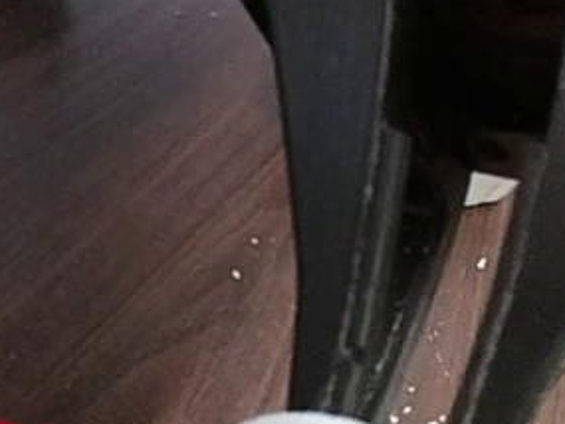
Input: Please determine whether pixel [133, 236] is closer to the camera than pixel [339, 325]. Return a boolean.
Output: False
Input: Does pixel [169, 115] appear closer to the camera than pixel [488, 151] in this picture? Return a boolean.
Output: False
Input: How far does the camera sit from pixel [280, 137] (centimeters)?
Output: Somewhere near 32.9cm.
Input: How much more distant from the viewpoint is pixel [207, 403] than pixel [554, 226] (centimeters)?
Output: I'd say 13.1cm.
